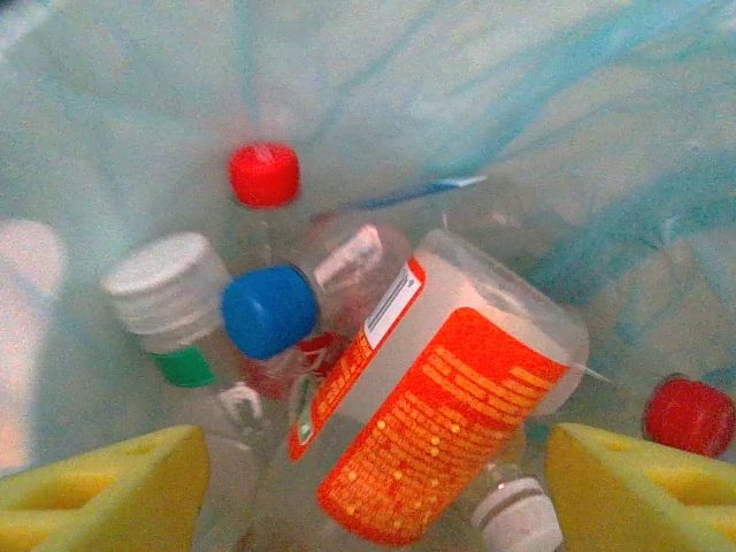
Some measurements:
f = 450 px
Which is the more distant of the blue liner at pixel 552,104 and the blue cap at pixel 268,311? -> the blue liner
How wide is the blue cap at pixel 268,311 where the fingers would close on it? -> 3.2 cm
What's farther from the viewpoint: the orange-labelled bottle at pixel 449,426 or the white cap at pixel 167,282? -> the white cap
